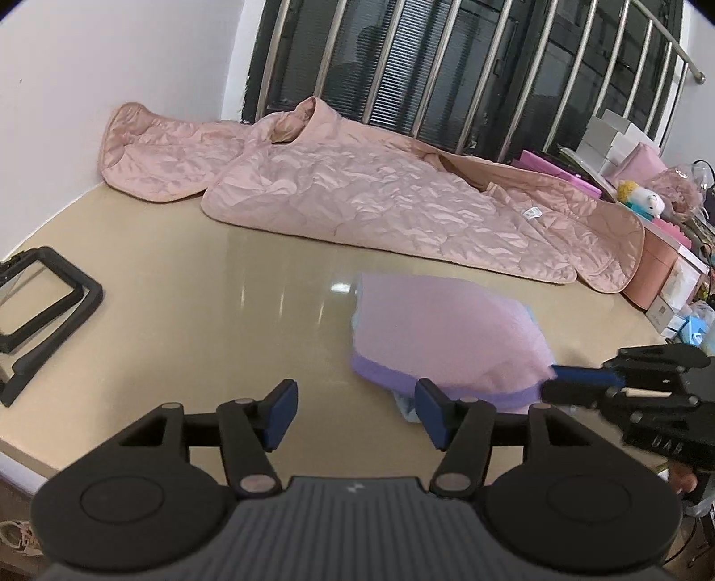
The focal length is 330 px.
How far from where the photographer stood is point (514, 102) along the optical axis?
746 millimetres

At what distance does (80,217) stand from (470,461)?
0.42 m

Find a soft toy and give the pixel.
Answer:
[639, 197]

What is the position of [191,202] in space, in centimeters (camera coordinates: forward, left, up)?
(34.2, 19.3, 12.1)

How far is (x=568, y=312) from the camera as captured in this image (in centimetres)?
36.3

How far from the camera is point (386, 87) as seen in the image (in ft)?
2.45

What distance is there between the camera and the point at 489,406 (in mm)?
97

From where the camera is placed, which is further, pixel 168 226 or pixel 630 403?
pixel 168 226

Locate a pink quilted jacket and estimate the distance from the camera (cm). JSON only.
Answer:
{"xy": [380, 201], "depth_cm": 44.7}

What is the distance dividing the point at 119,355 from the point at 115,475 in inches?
5.98

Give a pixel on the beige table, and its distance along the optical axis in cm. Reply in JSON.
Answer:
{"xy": [201, 313], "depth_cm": 21.7}

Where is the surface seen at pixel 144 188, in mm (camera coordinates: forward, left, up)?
(334, 262, 144)

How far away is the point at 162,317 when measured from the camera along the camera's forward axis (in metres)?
0.20

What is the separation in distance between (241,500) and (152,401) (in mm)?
136

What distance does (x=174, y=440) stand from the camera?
0.07 metres

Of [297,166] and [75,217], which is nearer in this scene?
[75,217]

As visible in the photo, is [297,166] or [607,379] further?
[297,166]

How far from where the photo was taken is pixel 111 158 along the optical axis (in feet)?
1.10

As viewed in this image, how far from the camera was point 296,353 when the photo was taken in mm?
213

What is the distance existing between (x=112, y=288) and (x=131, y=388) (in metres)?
0.10

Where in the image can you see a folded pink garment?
(452, 340)

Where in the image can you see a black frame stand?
(40, 304)
